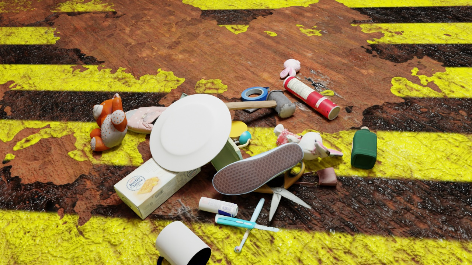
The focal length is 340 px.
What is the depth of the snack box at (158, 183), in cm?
90.2
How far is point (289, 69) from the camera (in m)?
1.228
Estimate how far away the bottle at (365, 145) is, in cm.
93.7
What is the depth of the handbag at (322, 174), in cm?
89.0
